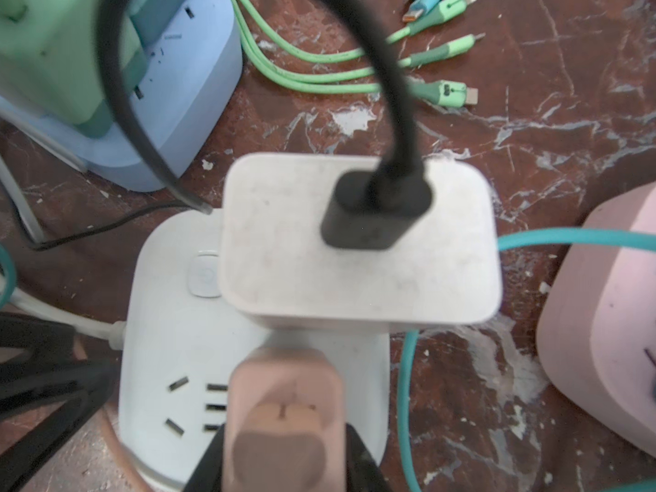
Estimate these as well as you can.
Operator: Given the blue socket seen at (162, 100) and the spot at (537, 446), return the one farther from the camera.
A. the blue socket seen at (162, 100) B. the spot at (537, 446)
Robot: B.
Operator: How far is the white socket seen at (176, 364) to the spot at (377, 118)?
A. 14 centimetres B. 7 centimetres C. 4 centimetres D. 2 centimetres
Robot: A.
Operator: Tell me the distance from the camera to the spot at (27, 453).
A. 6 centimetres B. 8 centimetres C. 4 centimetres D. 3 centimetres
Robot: B.
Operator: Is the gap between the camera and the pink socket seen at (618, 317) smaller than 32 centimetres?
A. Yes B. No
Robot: A.
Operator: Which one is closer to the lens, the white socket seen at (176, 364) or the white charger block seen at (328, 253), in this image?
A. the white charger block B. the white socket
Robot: A.
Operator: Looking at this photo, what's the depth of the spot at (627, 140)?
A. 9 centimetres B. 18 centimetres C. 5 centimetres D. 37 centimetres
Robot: B.
